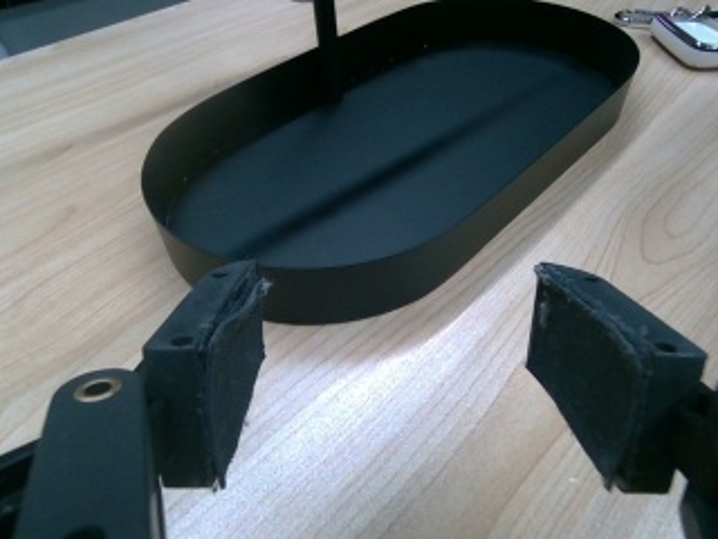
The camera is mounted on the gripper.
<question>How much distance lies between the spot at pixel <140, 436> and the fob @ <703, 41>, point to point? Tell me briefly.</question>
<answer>Roughly 39.2 centimetres in a straight line.</answer>
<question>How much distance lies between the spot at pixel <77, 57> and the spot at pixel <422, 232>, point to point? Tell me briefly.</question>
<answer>Roughly 33.1 centimetres in a straight line.</answer>
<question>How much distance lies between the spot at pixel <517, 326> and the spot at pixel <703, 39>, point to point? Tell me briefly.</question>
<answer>Roughly 27.4 centimetres in a straight line.</answer>
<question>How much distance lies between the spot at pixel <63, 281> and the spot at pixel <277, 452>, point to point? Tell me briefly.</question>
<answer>Roughly 12.6 centimetres in a straight line.</answer>
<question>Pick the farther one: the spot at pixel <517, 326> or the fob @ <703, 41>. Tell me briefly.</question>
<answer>The fob @ <703, 41>, I'd say.</answer>
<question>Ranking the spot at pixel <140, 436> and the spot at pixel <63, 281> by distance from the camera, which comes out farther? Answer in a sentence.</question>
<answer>The spot at pixel <63, 281> is more distant.</answer>
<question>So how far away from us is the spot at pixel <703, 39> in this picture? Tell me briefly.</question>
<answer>Maybe 31.8 centimetres.</answer>
